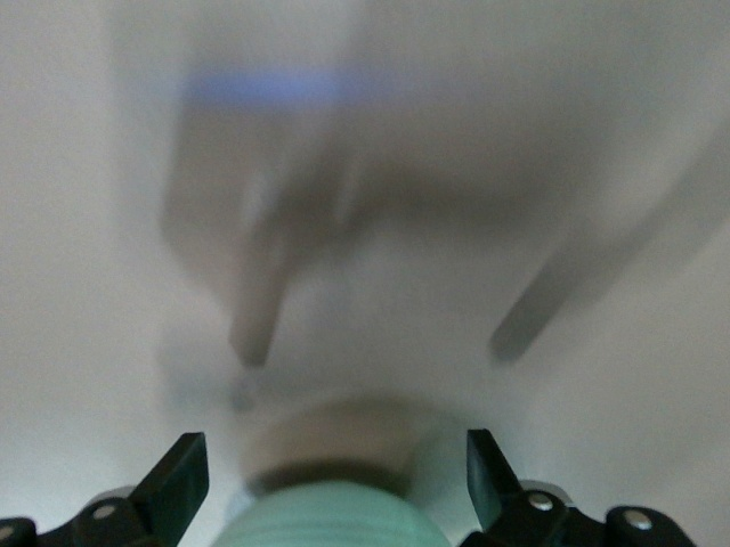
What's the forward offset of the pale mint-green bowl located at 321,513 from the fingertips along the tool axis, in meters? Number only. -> 0.014
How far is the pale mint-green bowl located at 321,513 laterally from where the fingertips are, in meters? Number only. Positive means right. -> -0.008
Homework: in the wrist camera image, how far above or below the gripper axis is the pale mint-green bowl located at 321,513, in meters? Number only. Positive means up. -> -0.041
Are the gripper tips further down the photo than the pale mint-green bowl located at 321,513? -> no
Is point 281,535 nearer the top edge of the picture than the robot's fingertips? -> no
